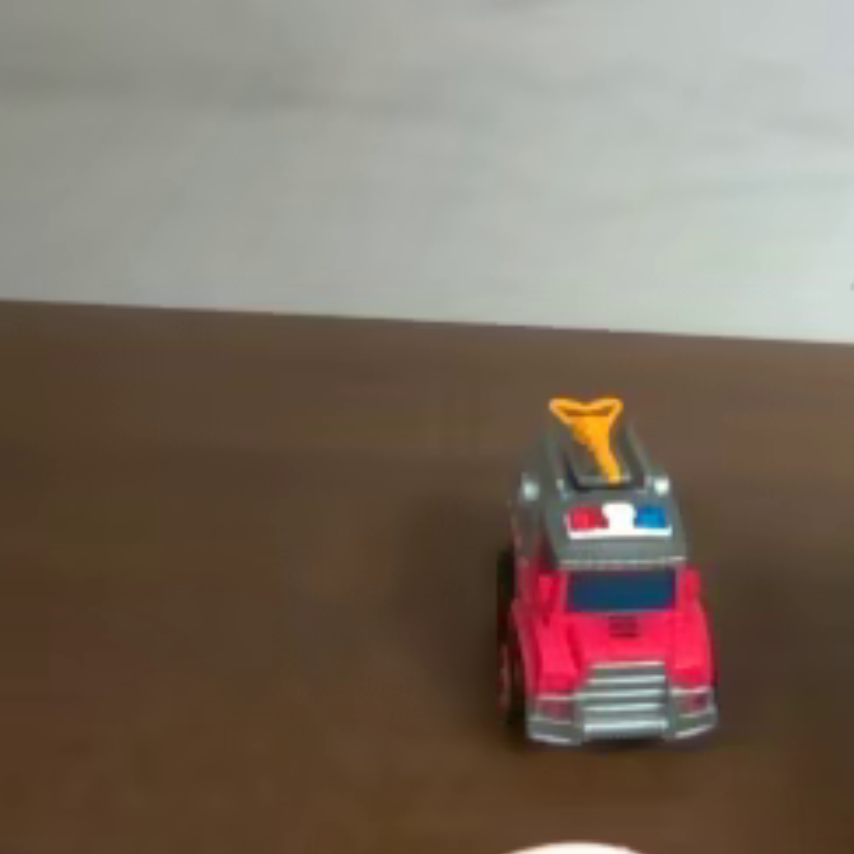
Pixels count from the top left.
The z-distance from the camera to the red toy truck is thirty-three centimetres.
The longest measurement of the red toy truck is around eleven centimetres.
